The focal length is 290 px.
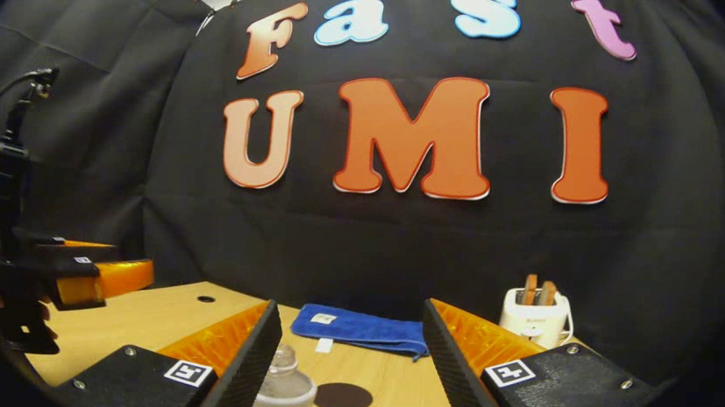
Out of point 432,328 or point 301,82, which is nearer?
point 432,328

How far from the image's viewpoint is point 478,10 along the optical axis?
18.26 inches

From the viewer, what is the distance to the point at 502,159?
443 mm

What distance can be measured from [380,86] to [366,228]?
324 mm

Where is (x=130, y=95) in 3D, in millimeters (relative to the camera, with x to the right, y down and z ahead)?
(-754, -379, 601)

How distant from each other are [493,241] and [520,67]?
1.281 ft

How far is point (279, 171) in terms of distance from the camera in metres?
0.585

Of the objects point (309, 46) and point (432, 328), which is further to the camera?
point (309, 46)

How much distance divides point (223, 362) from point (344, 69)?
62.3 centimetres

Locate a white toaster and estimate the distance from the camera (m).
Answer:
[536, 311], 0.305 m

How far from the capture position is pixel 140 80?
0.619m

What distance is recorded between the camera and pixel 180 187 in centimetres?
69.4

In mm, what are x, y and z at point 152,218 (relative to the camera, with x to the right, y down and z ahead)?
(-681, 71, 718)

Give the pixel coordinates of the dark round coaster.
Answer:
(343, 397)

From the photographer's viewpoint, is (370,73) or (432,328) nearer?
(432,328)

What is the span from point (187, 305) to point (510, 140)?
29.34 inches

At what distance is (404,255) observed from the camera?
1.647 ft

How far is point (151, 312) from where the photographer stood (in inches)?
15.46

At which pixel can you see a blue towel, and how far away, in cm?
[362,328], 45.4 cm

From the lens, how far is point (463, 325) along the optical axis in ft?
0.381
